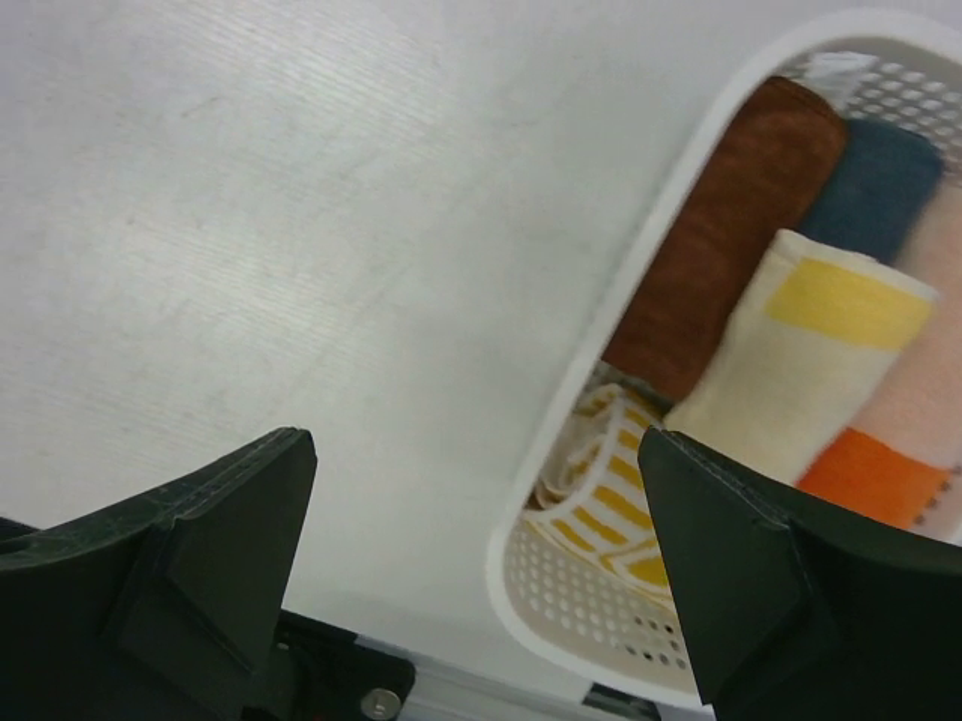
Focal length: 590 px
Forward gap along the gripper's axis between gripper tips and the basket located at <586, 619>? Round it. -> 3 centimetres.
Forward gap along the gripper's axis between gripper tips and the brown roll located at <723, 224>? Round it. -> 15 centimetres.
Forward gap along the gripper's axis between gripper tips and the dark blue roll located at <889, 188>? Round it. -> 16 centimetres.
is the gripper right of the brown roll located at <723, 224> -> Nope.
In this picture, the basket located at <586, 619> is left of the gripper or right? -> Right.
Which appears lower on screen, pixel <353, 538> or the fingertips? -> Pixel <353, 538>.
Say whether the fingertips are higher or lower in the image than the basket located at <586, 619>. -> Higher.
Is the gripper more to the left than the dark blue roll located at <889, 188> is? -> Yep.
